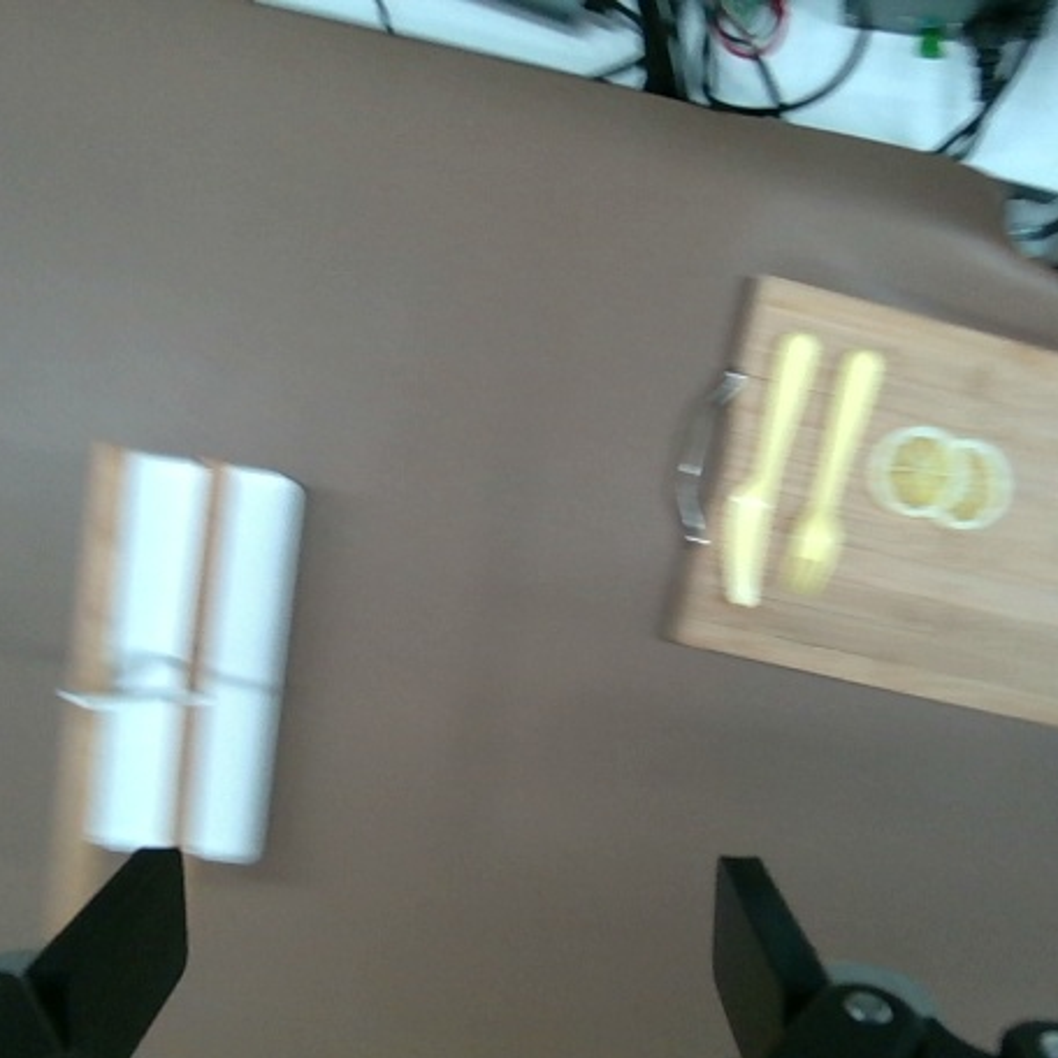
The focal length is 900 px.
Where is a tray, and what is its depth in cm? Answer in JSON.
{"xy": [189, 653], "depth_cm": 45.7}
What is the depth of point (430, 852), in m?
0.575
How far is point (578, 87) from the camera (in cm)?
55.9
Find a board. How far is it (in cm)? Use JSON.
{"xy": [966, 534], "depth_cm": 58.5}
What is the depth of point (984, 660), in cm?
59.4
